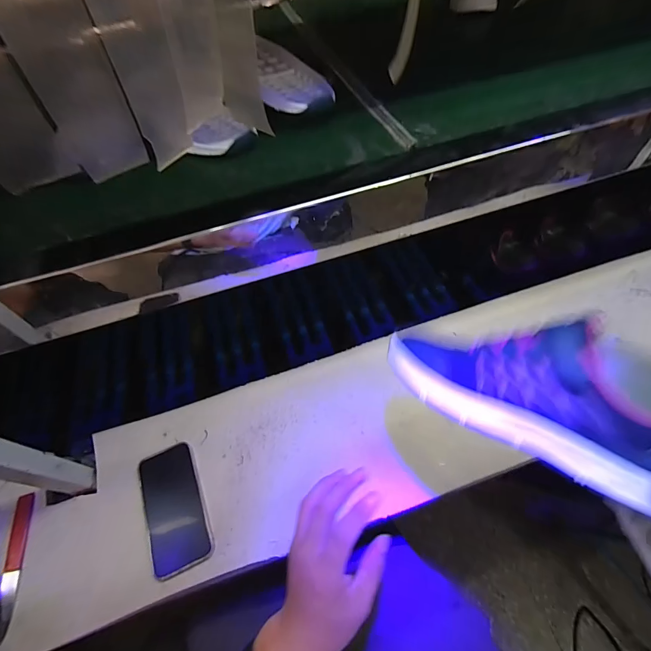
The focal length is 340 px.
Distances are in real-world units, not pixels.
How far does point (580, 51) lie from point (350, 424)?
0.747m

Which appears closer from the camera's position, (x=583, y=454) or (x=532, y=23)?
(x=583, y=454)

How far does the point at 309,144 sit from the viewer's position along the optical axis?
1.410 feet

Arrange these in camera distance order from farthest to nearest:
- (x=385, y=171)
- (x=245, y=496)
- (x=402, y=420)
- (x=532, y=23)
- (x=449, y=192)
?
(x=449, y=192), (x=532, y=23), (x=402, y=420), (x=245, y=496), (x=385, y=171)

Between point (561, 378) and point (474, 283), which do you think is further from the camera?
point (474, 283)

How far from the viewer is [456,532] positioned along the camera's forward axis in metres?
1.024

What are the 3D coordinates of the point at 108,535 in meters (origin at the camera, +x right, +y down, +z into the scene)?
(-0.300, 0.290, 0.452)

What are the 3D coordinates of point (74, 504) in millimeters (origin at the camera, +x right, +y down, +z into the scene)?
(-360, 257, 469)

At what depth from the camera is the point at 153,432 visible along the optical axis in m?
0.524

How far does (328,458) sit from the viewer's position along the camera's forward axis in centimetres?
50.5

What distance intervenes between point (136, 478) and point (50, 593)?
0.516 feet

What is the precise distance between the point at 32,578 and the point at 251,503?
0.296 m

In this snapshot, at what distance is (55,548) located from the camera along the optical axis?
17.48 inches

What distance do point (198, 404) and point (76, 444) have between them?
26.0 cm

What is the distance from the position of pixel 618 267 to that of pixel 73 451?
106.8 cm

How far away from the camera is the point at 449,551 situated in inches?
39.28

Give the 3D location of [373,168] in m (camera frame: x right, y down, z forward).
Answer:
(0.051, -0.168, 0.371)

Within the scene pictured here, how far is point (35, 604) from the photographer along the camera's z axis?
0.412 metres

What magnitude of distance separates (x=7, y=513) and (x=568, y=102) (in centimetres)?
94.3

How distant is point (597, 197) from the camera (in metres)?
0.713

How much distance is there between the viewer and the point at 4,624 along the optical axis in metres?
0.403

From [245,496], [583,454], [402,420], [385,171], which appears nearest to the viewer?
[583,454]

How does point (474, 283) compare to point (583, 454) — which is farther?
point (474, 283)
